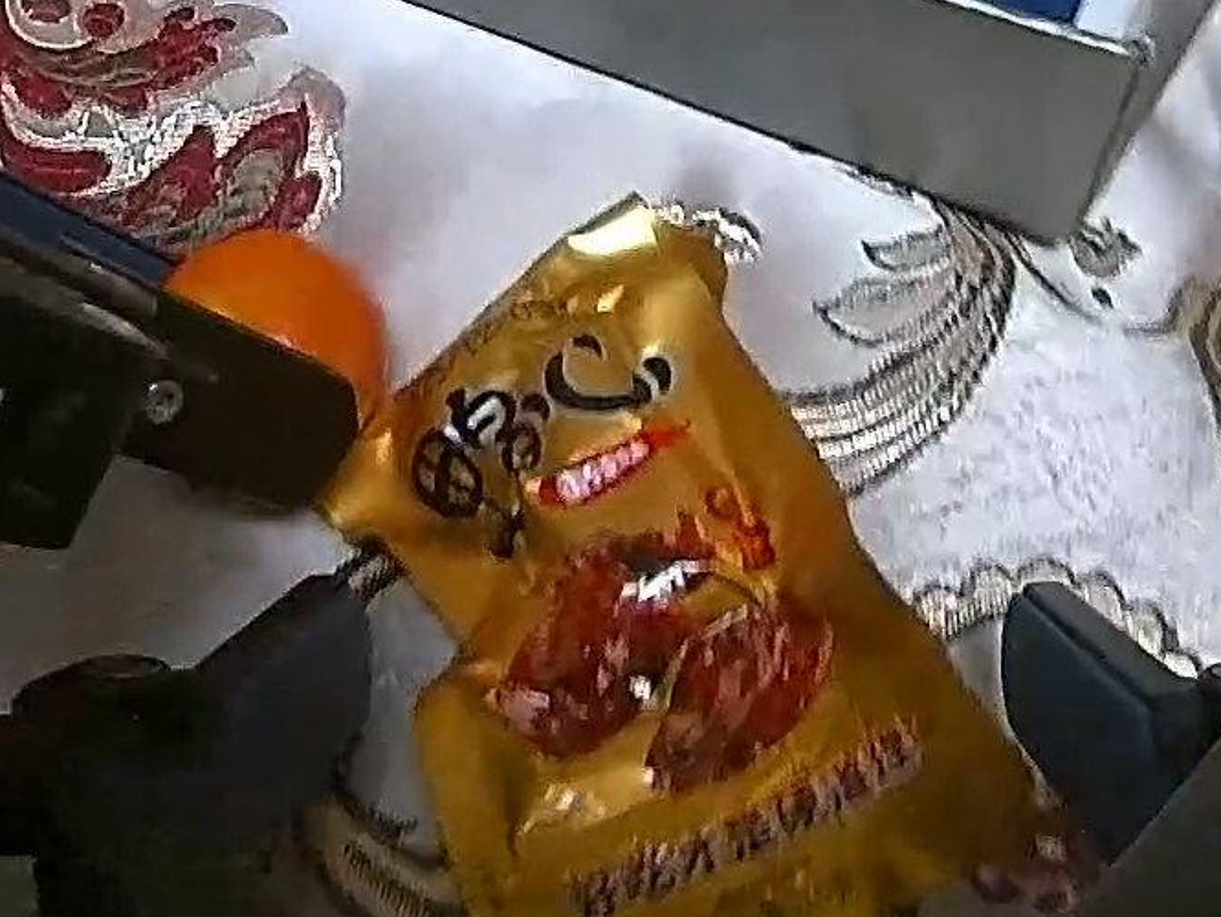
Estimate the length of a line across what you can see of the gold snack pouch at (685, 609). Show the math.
Physical size ≈ 5.4 cm
Edges: (424, 767), (845, 514)
Size in the image = √((845 - 424)² + (767 - 514)²) = 491 px
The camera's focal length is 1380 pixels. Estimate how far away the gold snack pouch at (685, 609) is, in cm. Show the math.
Depth = focal length × physical size / size in the image = 1380 × 5.4 / 491 = 15.2 cm
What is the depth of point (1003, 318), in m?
0.182
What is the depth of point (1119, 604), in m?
0.167
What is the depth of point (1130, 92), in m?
0.187
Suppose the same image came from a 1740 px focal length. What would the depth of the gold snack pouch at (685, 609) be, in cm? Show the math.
Depth = focal length × physical size / size in the image = 1740 × 5.4 / 491 = 19.1 cm
